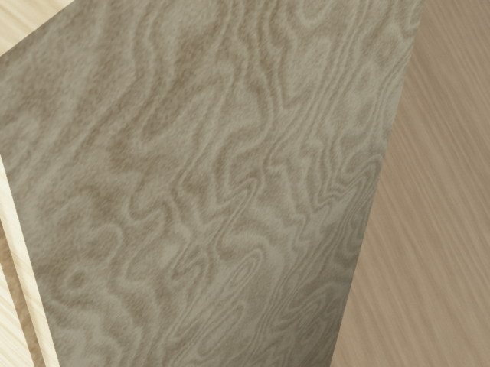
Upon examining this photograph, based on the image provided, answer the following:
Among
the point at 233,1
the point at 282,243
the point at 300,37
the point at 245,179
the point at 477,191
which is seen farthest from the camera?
the point at 477,191

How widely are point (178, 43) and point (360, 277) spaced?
2.229ft

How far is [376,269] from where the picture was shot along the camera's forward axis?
0.912m

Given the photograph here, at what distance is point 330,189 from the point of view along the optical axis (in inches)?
16.23

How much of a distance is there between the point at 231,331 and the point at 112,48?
21.7 cm

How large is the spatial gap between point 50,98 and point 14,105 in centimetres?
1.0

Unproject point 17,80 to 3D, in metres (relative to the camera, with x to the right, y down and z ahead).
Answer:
(-0.042, -0.019, 0.205)

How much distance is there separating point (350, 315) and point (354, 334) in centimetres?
1.7

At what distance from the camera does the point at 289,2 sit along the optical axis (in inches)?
11.02

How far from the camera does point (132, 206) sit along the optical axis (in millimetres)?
280

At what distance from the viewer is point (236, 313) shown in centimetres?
41.5

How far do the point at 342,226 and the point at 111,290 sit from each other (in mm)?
175

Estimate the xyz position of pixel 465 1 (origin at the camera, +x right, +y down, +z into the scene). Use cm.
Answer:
(21.4, -17.7, 107.1)

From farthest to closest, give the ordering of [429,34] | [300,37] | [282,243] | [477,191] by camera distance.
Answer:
[429,34] > [477,191] > [282,243] > [300,37]

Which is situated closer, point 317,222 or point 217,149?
point 217,149

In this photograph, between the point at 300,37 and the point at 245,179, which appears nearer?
the point at 300,37

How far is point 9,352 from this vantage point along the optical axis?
1.071 ft

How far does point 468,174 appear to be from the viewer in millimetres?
965

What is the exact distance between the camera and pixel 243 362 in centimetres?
46.8

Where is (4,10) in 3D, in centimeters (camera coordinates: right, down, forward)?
(-4.4, -3.2, 20.2)

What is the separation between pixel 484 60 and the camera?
3.389ft
